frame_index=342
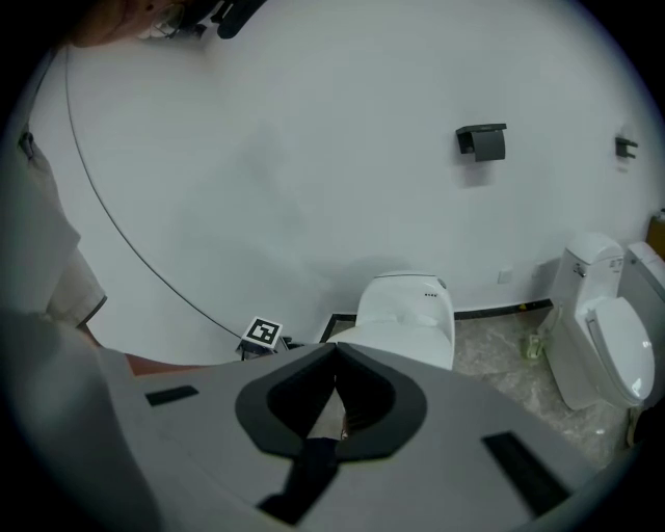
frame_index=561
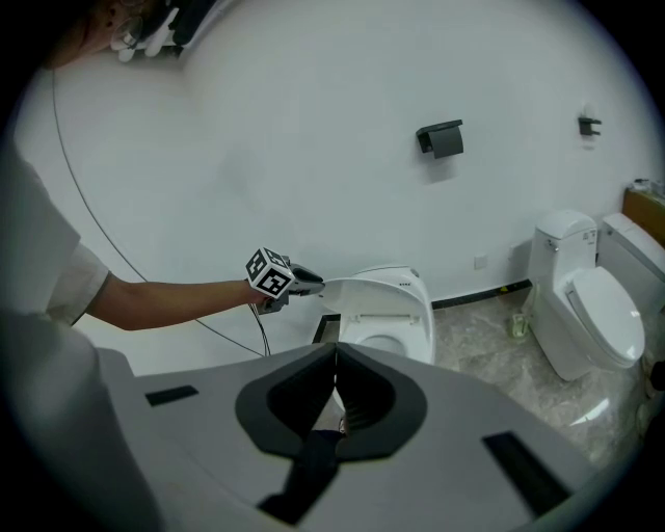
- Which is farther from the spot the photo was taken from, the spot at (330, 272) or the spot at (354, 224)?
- the spot at (330, 272)
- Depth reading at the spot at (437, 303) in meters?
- 0.993 m
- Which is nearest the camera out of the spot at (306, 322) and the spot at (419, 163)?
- the spot at (419, 163)
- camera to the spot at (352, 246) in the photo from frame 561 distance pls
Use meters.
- 0.912 m
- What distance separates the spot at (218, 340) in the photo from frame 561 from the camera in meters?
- 0.614 m
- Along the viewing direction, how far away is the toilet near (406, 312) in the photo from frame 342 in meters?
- 0.622 m
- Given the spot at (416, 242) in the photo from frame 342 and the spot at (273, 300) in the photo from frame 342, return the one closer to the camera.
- the spot at (416, 242) in the photo from frame 342
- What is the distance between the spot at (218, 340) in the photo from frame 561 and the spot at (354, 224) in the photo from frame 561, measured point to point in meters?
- 0.910 m
